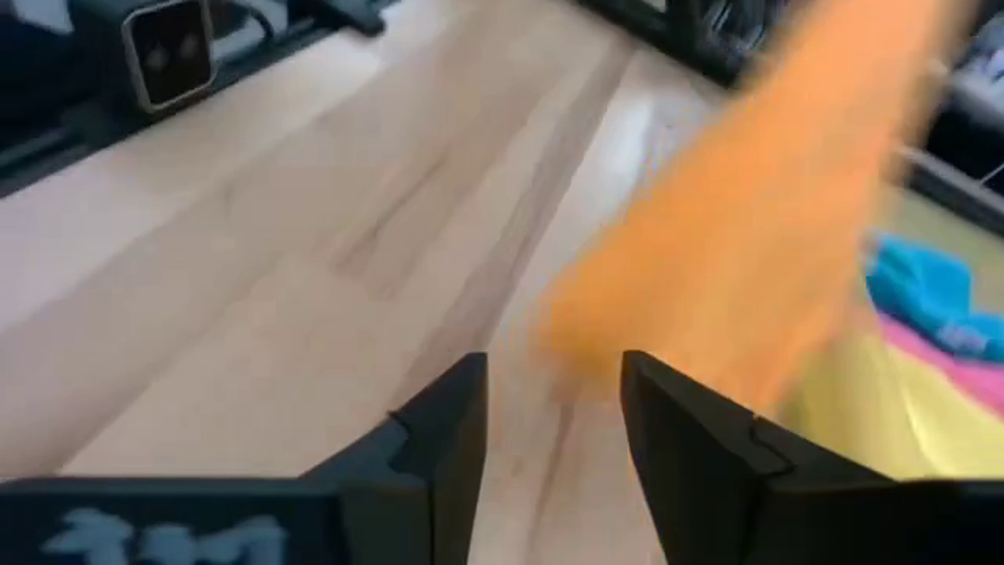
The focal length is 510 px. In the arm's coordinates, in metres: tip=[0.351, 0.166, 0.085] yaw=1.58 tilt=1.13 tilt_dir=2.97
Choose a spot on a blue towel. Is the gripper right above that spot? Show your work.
Blue towel: pixel (918, 277)
Spot straight below the gripper: (439, 515)
Gap right in the picture ≈ 0.291 m
Gap up in the picture ≈ 0.164 m
Picture right, in the arm's axes = (cos(yaw), sin(yaw)) = (cos(1.58), sin(1.58)) = (-0.009, 1.000)
Picture up, in the arm's axes = (-sin(yaw), cos(yaw)) = (-1.000, -0.009)
Move = gap right × picture right + gap up × picture up = 0.291 × (-0.009, 1.000) + 0.164 × (-1.000, -0.009) = (-0.167, 0.290) m
New position = tip + move = (0.351, 0.166) + (-0.167, 0.290) = (0.184, 0.456) m
Distance to move = √((-0.167)² + 0.290²) = 0.335 m
Lined up (within 0.02 m)? 0.335 ≥ 0.02, so no
